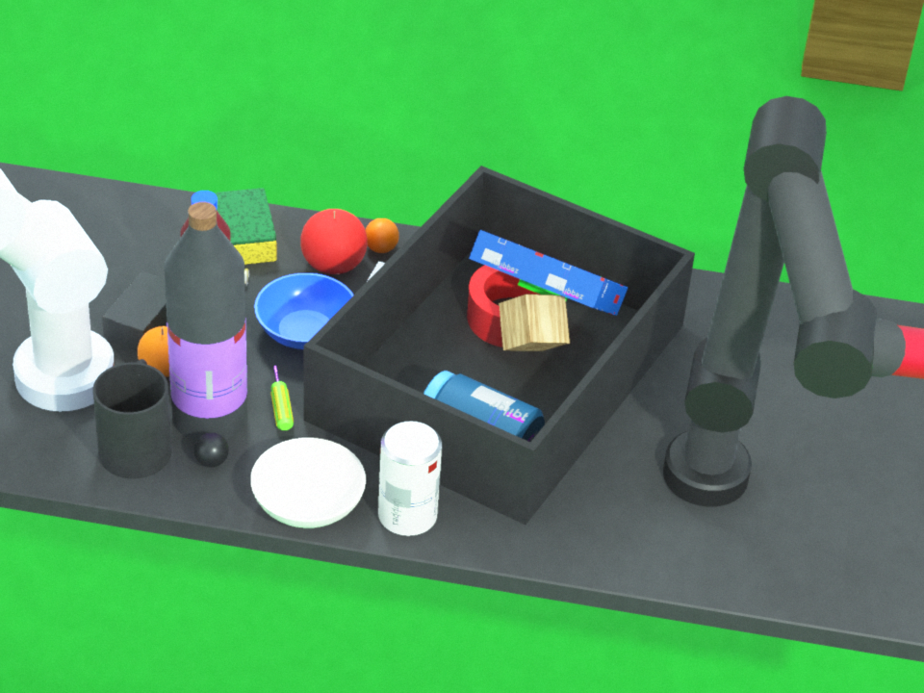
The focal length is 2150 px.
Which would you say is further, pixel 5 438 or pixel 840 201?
pixel 840 201

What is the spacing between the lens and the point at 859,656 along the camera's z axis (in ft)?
10.72

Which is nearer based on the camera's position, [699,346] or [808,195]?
[808,195]

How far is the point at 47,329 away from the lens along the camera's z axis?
245.4 centimetres

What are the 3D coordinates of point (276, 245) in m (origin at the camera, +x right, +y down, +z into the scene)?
(-0.237, -0.129, 2.750)

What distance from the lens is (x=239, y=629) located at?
324.1 centimetres

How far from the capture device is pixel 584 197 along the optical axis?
13.267 feet

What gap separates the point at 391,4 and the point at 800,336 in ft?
8.27

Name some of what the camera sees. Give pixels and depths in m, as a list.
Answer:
- cube (534, 322): 2.527 m

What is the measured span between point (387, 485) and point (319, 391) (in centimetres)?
17.8

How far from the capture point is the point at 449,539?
7.869 feet

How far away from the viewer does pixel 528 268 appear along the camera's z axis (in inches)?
98.63

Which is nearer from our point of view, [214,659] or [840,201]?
[214,659]

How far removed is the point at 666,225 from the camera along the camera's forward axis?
13.111 ft

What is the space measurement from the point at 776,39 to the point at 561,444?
2237 millimetres

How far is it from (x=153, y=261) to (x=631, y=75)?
1835mm

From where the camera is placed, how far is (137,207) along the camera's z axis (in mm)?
2791

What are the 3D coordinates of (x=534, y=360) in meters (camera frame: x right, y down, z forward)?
(0.088, 0.017, 2.615)
